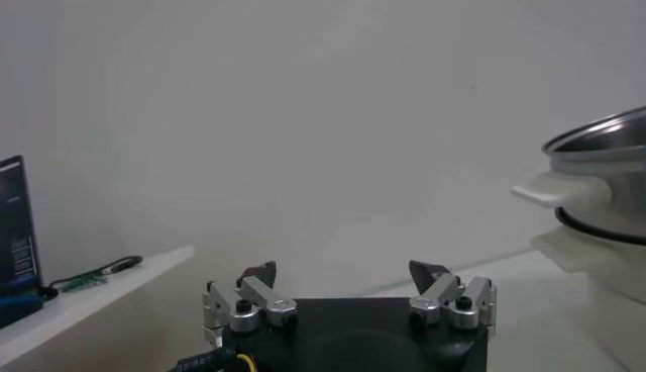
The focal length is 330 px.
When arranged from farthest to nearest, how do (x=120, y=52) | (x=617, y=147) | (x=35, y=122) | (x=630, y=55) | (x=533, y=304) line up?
(x=35, y=122) > (x=120, y=52) > (x=630, y=55) > (x=533, y=304) > (x=617, y=147)

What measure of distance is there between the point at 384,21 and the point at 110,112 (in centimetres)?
58.8

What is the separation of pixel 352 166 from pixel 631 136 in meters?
0.401

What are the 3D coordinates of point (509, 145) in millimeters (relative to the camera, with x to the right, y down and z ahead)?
(334, -80, 601)

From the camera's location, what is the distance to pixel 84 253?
2.462 ft

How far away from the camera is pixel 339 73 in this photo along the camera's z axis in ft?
2.042

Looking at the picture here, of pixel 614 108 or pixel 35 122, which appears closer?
pixel 614 108

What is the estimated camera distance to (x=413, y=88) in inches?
23.98

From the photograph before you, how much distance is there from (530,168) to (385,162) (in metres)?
0.264

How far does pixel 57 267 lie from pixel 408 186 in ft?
2.673

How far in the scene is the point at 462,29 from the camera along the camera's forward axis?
22.96 inches

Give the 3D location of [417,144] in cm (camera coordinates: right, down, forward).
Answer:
(17.1, -8.4, 62.2)

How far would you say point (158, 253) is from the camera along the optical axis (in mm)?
725

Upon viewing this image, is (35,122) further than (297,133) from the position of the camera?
Yes

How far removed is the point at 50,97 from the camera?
71.0cm

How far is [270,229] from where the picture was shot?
26.93 inches

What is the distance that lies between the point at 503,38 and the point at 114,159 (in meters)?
0.804

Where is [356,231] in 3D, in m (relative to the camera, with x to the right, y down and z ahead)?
(0.061, 0.085, 0.660)

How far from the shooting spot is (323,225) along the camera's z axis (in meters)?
0.668

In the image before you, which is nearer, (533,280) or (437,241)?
(533,280)

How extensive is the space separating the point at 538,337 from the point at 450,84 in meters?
0.422

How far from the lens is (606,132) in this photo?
384mm

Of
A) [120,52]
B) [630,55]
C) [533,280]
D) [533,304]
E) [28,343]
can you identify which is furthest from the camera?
[120,52]
